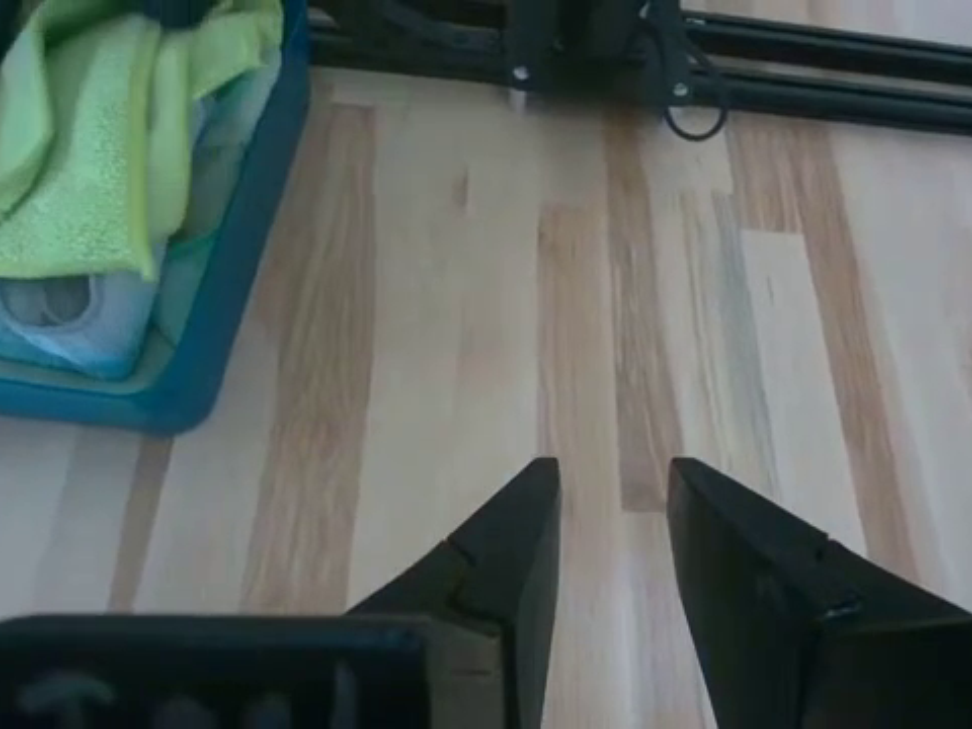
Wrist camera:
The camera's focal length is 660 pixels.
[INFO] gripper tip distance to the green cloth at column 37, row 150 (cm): 27.4
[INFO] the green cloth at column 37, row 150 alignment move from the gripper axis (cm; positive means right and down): (-21.0, -4.6)
